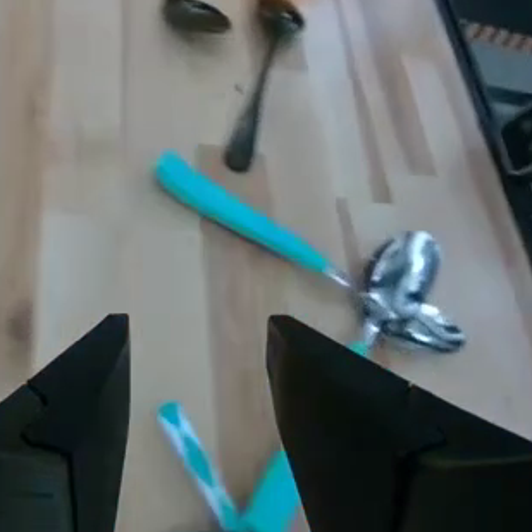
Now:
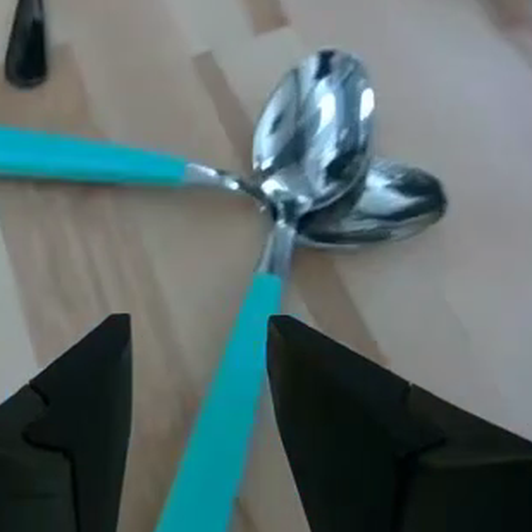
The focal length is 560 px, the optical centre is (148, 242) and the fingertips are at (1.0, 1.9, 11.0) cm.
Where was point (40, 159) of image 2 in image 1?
[242, 221]
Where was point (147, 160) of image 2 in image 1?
[304, 249]
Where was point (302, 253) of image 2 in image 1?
[379, 342]
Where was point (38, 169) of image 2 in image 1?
[240, 227]
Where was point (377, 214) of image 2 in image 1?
[430, 334]
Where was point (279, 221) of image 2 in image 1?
[369, 318]
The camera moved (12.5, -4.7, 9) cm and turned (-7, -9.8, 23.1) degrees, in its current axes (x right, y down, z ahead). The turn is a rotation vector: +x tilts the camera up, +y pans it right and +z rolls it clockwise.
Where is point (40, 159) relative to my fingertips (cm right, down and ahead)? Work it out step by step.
Match in image 1: (242, 221)
Lens distortion: small
With the camera's turn undone = (242, 221) rotated by (7, 9.8, -23.1) degrees = (313, 94)
Shift in x = 313 - 40 = 273 px
Pixels from centre = 313 - 148 = 165 px
Depth = (focal length * move right - pixels from centre * move ahead) / shift = (560 * 12.5 - 165 * 9) / 273 = (7000 - 1485) / 273 = 5515 / 273 = 20.2 cm
Right of the camera = (x - centre x) * depth / focal length = (40 - 148) * 20.2 / 560 = -3.9 cm
Down from the camera = (y - centre y) * depth / focal length = (159 - 242) * 20.2 / 560 = -3.0 cm
From the fingertips = (right, down, depth) - fingertips = (-3.9, -3.0, 20.2) - (1.0, 1.9, 11.0) = (-4.9, -4.9, 9.2) cm
Between the fingers? no
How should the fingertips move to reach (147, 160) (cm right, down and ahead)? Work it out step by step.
Match in image 1: (304, 249)
Lens distortion: small
With the camera's turn undone = (304, 249) rotated by (7, 9.8, -23.1) degrees = (389, 93)
Shift in x = 389 - 147 = 242 px
Pixels from centre = 389 - 148 = 241 px
Depth = (focal length * move right - pixels from centre * move ahead) / shift = (560 * 12.5 - 241 * 9) / 242 = (7000 - 2169) / 242 = 4831 / 242 = 20.0 cm
Right of the camera = (x - centre x) * depth / focal length = (147 - 148) * 20.0 / 560 = 0.0 cm
Down from the camera = (y - centre y) * depth / focal length = (160 - 242) * 20.0 / 560 = -2.9 cm
From the fingertips = (right, down, depth) - fingertips = (0.0, -2.9, 20.0) - (1.0, 1.9, 11.0) = (-1.0, -4.8, 9.0) cm
Between the fingers? no
